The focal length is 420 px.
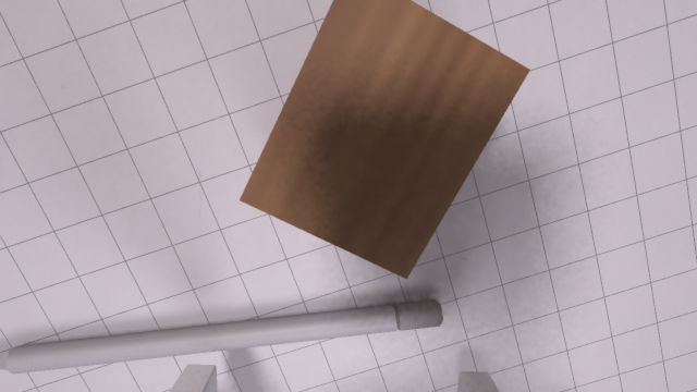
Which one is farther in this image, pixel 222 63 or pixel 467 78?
pixel 222 63

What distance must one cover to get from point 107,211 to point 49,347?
4.3 centimetres

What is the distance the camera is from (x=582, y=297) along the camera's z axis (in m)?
0.126

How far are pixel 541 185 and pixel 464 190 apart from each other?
0.022 meters

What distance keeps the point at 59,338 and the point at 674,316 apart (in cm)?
18.8

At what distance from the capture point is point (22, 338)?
12.3 centimetres

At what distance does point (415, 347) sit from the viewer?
5.06 inches

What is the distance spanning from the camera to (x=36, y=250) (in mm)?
117

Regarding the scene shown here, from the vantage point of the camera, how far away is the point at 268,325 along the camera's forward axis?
11.8cm

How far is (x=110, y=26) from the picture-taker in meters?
0.103

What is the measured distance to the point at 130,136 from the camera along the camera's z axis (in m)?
0.110

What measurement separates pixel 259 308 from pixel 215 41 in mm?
75

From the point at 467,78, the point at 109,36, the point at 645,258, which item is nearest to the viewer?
the point at 467,78

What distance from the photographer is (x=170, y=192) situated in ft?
0.374

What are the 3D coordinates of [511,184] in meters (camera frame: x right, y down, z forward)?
(0.046, -0.003, 0.117)

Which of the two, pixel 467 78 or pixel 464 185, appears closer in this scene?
pixel 467 78

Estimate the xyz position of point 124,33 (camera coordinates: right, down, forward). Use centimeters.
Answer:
(-5.6, -4.1, 10.4)
